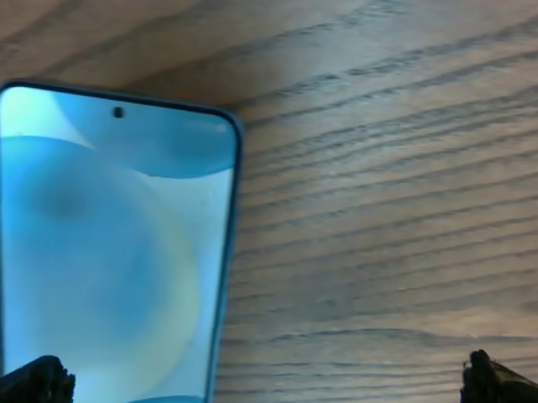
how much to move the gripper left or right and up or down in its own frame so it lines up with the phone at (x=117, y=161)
46 mm left / 36 mm up.
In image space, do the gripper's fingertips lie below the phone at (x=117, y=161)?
Yes.
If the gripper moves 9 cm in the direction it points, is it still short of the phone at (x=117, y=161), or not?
No.
